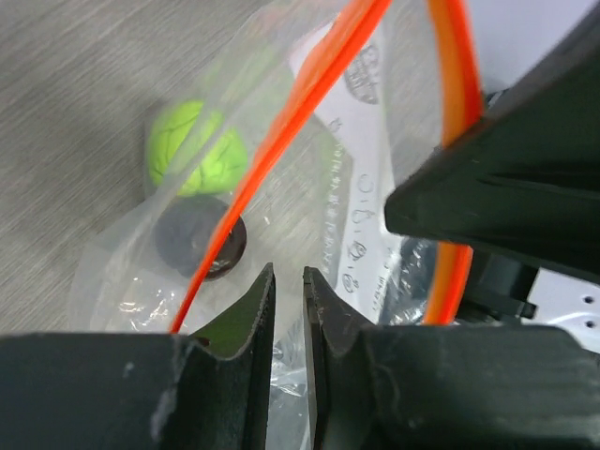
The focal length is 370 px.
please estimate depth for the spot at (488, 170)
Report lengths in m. 0.100
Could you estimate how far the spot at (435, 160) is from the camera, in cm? 11.1
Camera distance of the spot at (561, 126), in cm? 8.6
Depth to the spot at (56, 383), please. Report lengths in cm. 3.3
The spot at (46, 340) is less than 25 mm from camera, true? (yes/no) No.
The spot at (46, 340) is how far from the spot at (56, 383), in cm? 0.5
